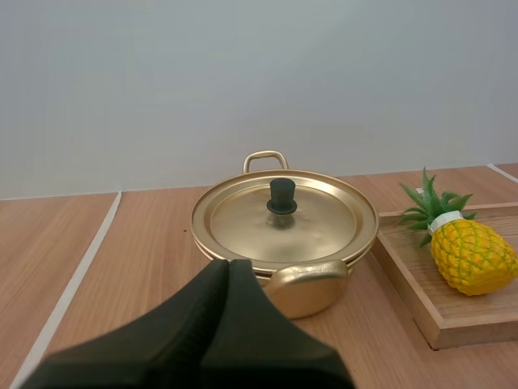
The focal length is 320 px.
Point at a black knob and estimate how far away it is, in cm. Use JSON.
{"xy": [281, 204], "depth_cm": 28.0}
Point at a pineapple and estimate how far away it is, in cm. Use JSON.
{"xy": [475, 261], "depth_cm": 25.4}
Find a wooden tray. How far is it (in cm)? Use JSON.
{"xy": [452, 319], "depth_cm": 24.3}
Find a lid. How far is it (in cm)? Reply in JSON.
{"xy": [306, 216], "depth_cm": 27.8}
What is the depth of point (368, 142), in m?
0.495
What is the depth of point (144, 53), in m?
0.395
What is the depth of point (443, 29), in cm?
42.4
